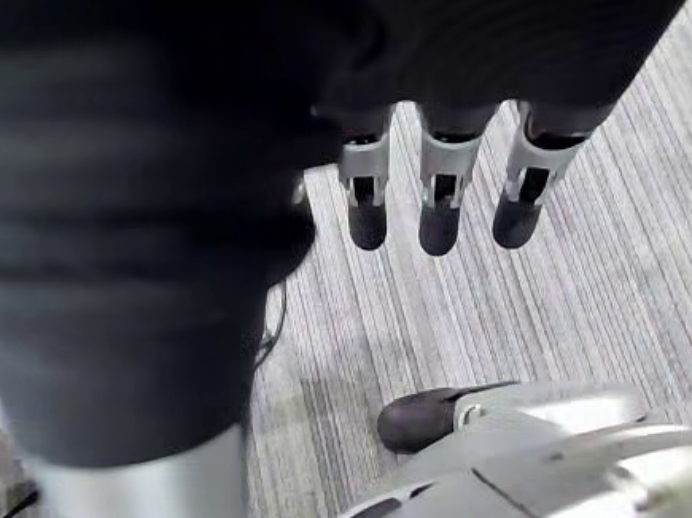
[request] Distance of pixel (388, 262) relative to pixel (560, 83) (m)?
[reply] 0.559 m
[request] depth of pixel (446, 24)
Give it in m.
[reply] 0.068 m
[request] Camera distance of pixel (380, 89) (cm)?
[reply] 7.5 cm
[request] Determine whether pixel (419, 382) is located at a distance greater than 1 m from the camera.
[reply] no
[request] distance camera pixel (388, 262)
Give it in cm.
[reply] 63.8 cm
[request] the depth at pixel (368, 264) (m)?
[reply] 0.643 m
